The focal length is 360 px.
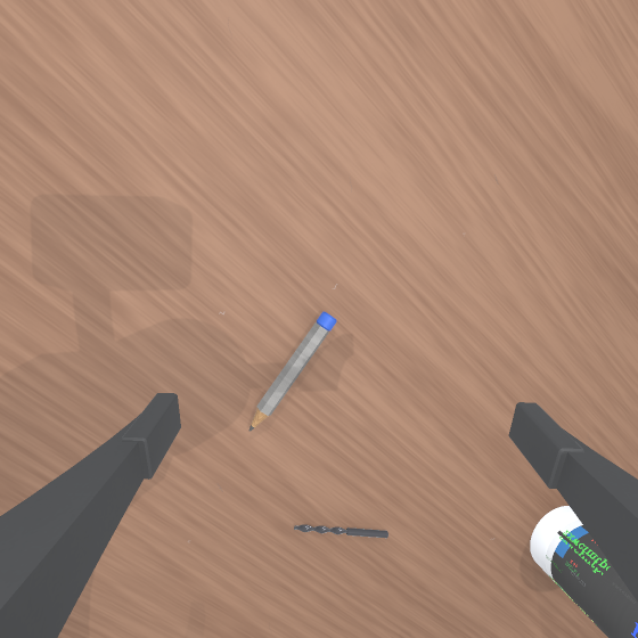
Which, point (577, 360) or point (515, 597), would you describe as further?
point (515, 597)

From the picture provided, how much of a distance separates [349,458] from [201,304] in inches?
5.43

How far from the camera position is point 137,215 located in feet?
0.64

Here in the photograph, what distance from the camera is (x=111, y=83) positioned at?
0.18 metres

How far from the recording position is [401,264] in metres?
0.23

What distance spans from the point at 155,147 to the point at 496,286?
22.2 centimetres

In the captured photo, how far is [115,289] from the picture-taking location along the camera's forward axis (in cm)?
20.0

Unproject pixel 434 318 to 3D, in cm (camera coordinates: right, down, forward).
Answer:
(7.6, 0.0, 23.9)

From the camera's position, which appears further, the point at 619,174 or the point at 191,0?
the point at 619,174

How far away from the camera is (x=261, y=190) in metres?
0.21

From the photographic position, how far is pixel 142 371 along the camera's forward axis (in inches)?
8.23

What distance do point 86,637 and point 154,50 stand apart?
0.34 meters

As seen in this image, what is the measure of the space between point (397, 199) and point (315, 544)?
0.23 m

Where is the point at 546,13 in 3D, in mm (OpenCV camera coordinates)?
(139, -186, 222)

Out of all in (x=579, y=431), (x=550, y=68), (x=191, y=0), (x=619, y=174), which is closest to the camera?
(x=191, y=0)

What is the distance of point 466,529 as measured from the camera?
271mm

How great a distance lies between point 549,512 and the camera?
28.3 centimetres

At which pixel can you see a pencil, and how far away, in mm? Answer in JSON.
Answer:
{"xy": [293, 368], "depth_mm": 216}
